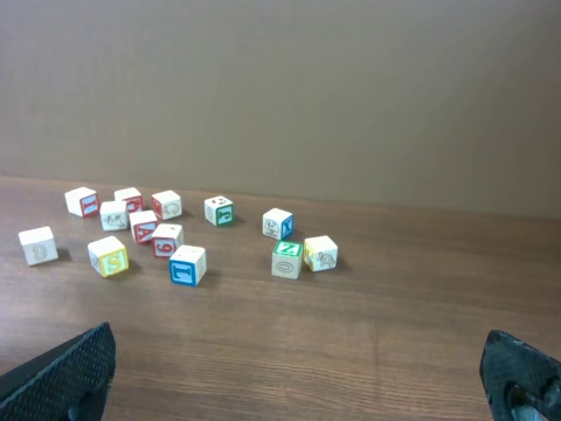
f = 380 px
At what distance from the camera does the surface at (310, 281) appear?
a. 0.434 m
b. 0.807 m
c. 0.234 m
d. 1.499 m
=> a
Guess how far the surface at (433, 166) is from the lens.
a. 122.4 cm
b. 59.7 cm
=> b
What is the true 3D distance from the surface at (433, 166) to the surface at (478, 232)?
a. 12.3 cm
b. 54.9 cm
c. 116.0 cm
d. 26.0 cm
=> a
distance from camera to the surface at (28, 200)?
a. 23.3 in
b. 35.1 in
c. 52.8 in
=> a
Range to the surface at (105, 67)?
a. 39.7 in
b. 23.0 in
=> b
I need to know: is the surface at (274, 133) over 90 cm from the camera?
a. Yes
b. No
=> b
